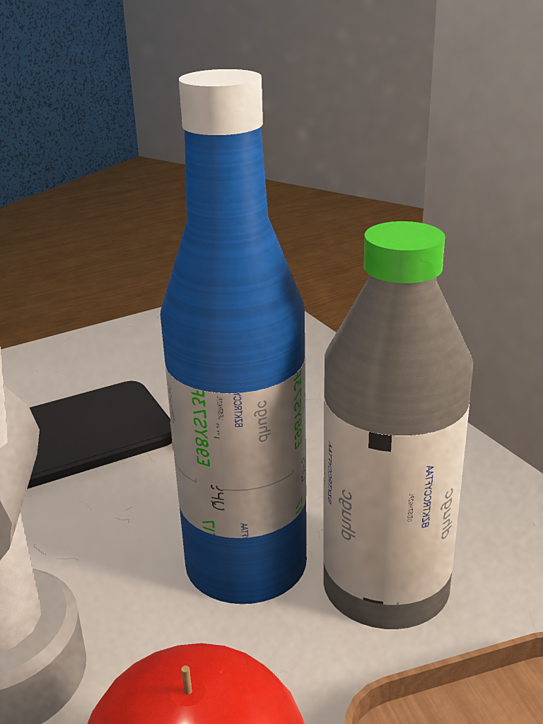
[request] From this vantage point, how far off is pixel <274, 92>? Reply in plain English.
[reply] Its depth is about 3.487m.
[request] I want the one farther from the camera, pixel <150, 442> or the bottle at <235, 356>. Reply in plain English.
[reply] It's pixel <150, 442>.
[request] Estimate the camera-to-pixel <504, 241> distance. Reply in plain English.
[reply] It's 0.714m away.
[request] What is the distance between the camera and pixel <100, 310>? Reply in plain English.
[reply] I'd say 2.610m.
